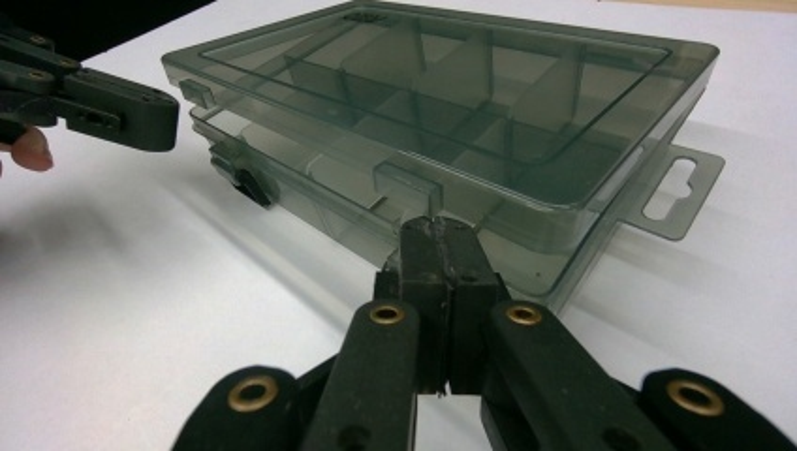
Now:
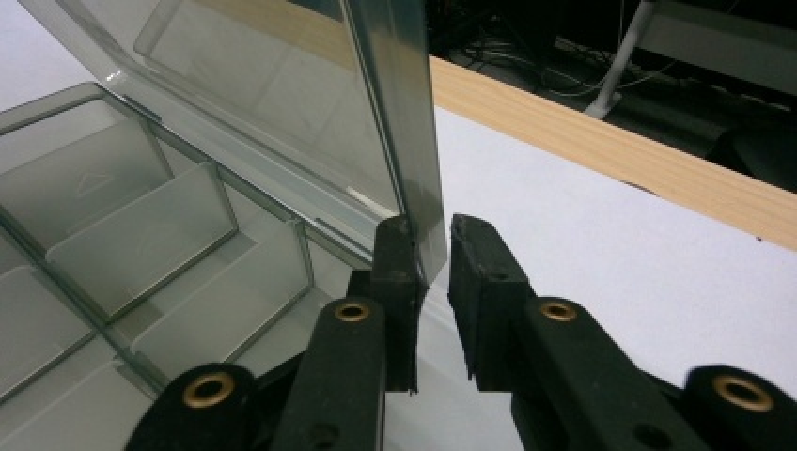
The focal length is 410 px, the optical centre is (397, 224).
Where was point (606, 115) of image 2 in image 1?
hidden
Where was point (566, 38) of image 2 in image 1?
out of view
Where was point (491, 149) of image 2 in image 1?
[687, 19]
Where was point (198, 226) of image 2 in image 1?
[471, 89]
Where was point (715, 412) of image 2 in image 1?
on the gripper
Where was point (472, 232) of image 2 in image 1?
on the gripper
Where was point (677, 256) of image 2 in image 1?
out of view
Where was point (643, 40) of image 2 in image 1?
out of view
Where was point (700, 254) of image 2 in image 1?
out of view
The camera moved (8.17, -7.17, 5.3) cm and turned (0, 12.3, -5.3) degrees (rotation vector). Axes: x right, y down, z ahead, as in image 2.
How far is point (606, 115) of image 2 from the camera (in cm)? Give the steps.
In image 1: hidden, so can't triangulate
Depth ≈ 145.9 cm
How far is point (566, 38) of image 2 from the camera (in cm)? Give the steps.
In image 1: out of view, so can't triangulate
Depth ≈ 176.1 cm
